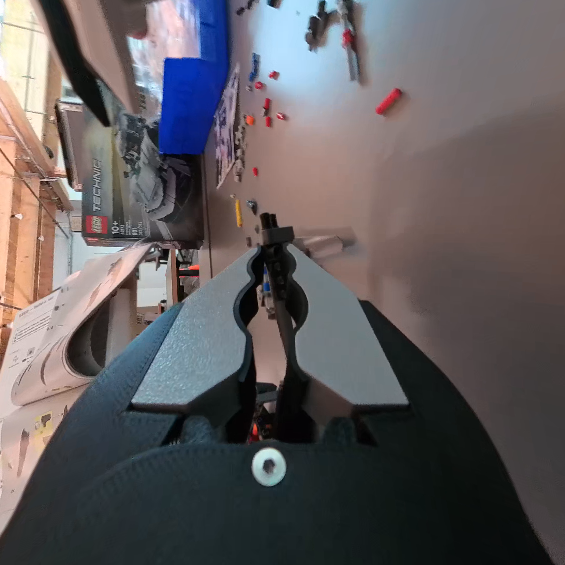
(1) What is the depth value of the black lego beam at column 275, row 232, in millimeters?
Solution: In this image, the depth of the black lego beam at column 275, row 232 is roughly 137 millimeters.
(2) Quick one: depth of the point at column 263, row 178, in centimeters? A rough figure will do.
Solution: From where the picture was taken, the point at column 263, row 178 is about 33 centimeters away.
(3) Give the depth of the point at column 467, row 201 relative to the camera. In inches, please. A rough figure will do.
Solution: Measured from the camera, the point at column 467, row 201 is 5 inches away.
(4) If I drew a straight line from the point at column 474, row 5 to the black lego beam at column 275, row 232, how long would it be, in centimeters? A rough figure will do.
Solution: Measured in 3D, the distance from the point at column 474, row 5 to the black lego beam at column 275, row 232 is 13 centimeters.
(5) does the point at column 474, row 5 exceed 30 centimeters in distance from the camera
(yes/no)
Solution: No.
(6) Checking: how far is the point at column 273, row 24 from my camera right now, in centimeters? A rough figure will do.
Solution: From the viewpoint of this photo, the point at column 273, row 24 is 29 centimeters away.
